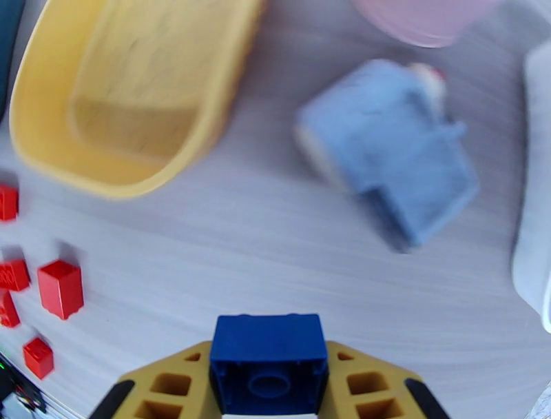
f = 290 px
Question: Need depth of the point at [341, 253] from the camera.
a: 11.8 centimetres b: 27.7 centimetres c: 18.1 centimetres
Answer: c

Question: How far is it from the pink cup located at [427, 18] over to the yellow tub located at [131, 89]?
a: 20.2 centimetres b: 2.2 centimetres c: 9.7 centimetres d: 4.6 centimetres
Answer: a

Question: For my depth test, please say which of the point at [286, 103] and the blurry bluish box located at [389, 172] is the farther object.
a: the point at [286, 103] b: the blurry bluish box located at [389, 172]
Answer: a

